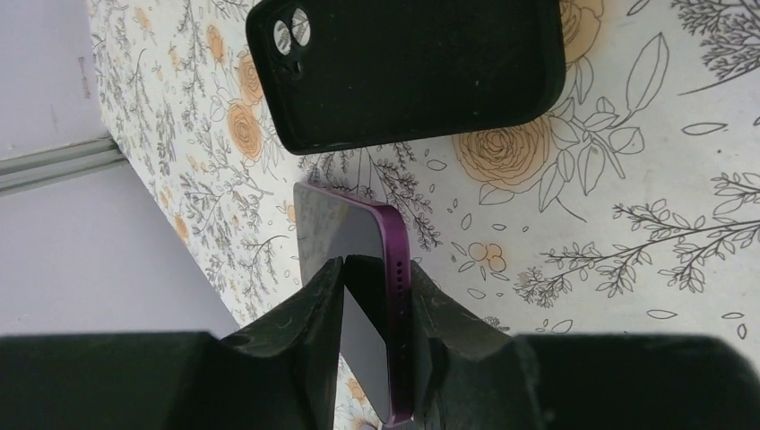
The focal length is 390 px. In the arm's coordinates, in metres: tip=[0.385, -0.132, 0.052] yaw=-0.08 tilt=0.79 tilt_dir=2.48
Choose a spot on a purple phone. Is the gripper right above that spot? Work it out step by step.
Purple phone: at (347, 227)
Spot straight below the gripper: (437, 226)
Gap right in the picture ≈ -0.010 m
Gap up in the picture ≈ 0.016 m
Picture right, in the arm's axes = (cos(yaw), sin(yaw)) = (cos(-0.08), sin(-0.08)) = (0.997, -0.080)
Picture up, in the arm's axes = (-sin(yaw), cos(yaw)) = (0.080, 0.997)
Move = gap right × picture right + gap up × picture up = -0.010 × (0.997, -0.080) + 0.016 × (0.080, 0.997) = (-0.009, 0.017) m
New position = tip + move = (0.385, -0.132) + (-0.009, 0.017) = (0.376, -0.115) m
Length of the move = √((-0.009)² + 0.017²) = 0.019 m
Lined up (within 0.02 m)? 0.019 < 0.02, so yes
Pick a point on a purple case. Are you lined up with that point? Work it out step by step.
Purple case: at (386, 214)
Spot straight below the gripper: (437, 226)
Gap right in the picture ≈ 0.017 m (as if seen from straight overhead; perspective puts the point's pixel left of the landing spot)
Gap up in the picture ≈ 0.034 m
Picture right, in the arm's axes = (cos(yaw), sin(yaw)) = (cos(-0.08), sin(-0.08)) = (0.997, -0.080)
Picture up, in the arm's axes = (-sin(yaw), cos(yaw)) = (0.080, 0.997)
Move = gap right × picture right + gap up × picture up = 0.017 × (0.997, -0.080) + 0.034 × (0.080, 0.997) = (0.020, 0.033) m
New position = tip + move = (0.385, -0.132) + (0.020, 0.033) = (0.405, -0.099) m
Length of the move = √(0.020² + 0.033²) = 0.039 m
Lined up (within 0.02 m)? 0.039 ≥ 0.02, so no
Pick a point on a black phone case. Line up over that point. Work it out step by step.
Black phone case: at (410, 69)
Spot straight below the gripper: (437, 226)
Gap right in the picture ≈ -0.014 m
Gap up in the picture ≈ 0.068 m
Picture right, in the arm's axes = (cos(yaw), sin(yaw)) = (cos(-0.08), sin(-0.08)) = (0.997, -0.080)
Picture up, in the arm's axes = (-sin(yaw), cos(yaw)) = (0.080, 0.997)
Move = gap right × picture right + gap up × picture up = -0.014 × (0.997, -0.080) + 0.068 × (0.080, 0.997) = (-0.009, 0.069) m
New position = tip + move = (0.385, -0.132) + (-0.009, 0.069) = (0.376, -0.063) m
Length of the move = √((-0.009)² + 0.069²) = 0.070 m
Already lined up (within 0.02 m)? 0.070 ≥ 0.02, so no
